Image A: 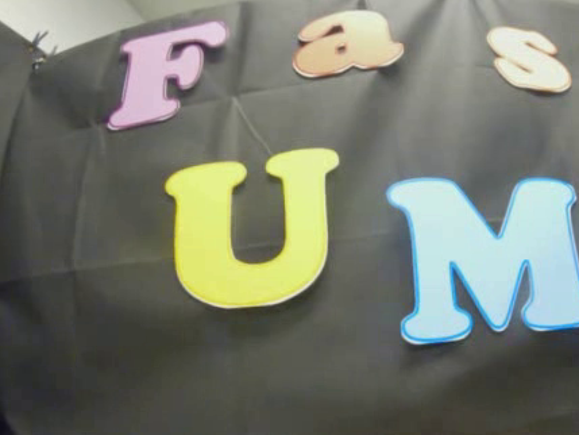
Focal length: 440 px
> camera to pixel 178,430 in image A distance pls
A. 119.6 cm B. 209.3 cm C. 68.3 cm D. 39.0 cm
C. 68.3 cm
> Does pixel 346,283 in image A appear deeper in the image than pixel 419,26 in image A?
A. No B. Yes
A. No
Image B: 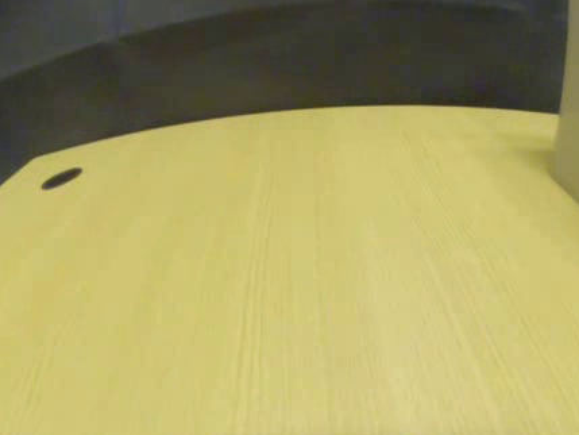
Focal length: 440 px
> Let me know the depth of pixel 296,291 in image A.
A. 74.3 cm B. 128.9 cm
A. 74.3 cm
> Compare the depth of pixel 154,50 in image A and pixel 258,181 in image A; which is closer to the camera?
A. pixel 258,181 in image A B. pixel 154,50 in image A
A. pixel 258,181 in image A
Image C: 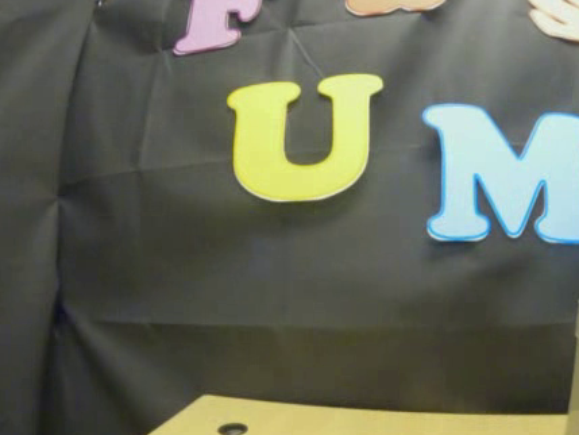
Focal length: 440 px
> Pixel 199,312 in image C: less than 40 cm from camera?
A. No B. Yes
A. No
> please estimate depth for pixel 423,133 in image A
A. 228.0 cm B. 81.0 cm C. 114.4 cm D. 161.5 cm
B. 81.0 cm
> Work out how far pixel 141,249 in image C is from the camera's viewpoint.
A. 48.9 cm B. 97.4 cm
B. 97.4 cm
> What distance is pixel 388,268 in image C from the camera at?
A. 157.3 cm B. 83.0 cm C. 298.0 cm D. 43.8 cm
B. 83.0 cm
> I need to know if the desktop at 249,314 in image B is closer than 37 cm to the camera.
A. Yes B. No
A. Yes
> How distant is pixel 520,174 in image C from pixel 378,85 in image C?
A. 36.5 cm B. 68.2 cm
A. 36.5 cm
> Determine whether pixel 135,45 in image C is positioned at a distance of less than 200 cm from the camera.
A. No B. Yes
B. Yes
